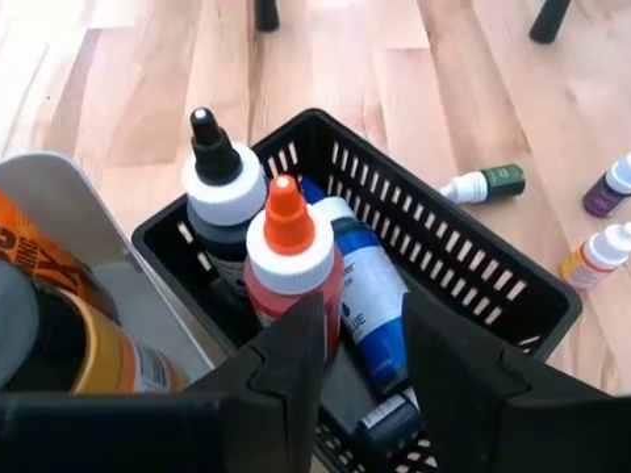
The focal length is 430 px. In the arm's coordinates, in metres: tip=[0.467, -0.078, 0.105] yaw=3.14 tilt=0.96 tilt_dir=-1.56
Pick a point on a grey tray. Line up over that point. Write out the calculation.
Grey tray: at (75, 224)
Spot straight below the gripper: (353, 411)
Offset right in the image ≈ -0.128 m
Offset up in the image ≈ 0.071 m
Image right, in the arm's axes = (cos(yaw), sin(yaw)) = (cos(3.14), sin(3.14)) = (-1.000, 0.002)
Image up, in the arm's axes = (-sin(yaw), cos(yaw)) = (-0.002, -1.000)
Move = offset right × image right + offset up × image up = -0.128 × (-1.000, 0.002) + 0.071 × (-0.002, -1.000) = (0.128, -0.071) m
Goal = tip + move = (0.467, -0.078) + (0.128, -0.071) = (0.595, -0.149) m
Distance to move = √(0.128² + (-0.071)²) = 0.146 m
Lined up before the move (within 0.02 m)? 0.146 ≥ 0.02, so no
